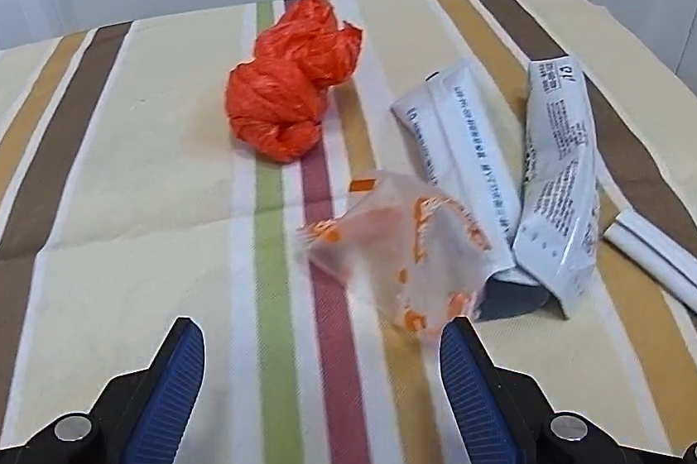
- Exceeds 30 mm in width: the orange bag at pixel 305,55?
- Yes
